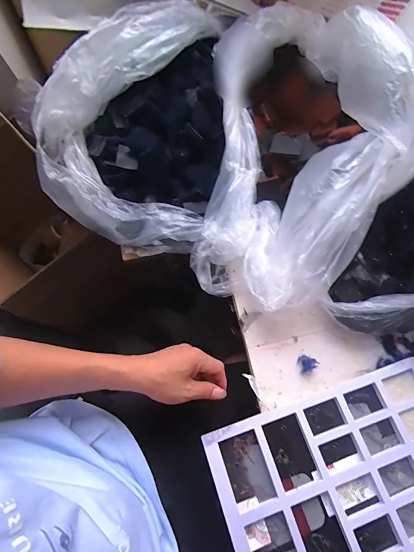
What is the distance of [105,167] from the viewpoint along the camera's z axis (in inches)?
24.01

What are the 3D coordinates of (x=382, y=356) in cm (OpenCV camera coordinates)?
(30.0, 13.9, 52.0)

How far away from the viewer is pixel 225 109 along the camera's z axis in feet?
1.861

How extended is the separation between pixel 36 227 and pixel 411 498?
1.364 metres

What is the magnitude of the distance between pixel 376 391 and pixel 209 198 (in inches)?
16.19

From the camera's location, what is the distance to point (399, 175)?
482mm

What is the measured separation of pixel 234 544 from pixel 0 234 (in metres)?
1.234

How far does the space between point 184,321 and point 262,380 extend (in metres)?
0.667

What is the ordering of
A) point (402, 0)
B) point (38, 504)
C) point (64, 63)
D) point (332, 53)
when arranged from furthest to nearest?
point (402, 0), point (64, 63), point (332, 53), point (38, 504)

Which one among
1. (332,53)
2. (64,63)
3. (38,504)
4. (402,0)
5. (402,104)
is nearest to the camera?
(38,504)

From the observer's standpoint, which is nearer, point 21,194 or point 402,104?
point 402,104

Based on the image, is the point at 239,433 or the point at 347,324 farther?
the point at 347,324

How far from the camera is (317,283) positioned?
48.6 centimetres

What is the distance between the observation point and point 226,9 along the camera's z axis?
29.04 inches

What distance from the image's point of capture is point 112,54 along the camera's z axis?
62.6cm

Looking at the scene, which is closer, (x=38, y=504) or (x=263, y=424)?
(x=38, y=504)

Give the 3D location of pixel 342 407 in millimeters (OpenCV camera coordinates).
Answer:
(200, 195, 446)

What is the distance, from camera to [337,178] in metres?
0.462

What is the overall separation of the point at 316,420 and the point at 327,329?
0.521 ft

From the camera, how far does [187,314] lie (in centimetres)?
115.7

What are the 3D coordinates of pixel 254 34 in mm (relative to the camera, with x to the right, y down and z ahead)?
(82, -403, 559)

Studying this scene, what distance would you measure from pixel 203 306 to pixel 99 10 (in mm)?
847

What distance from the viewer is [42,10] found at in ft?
2.469
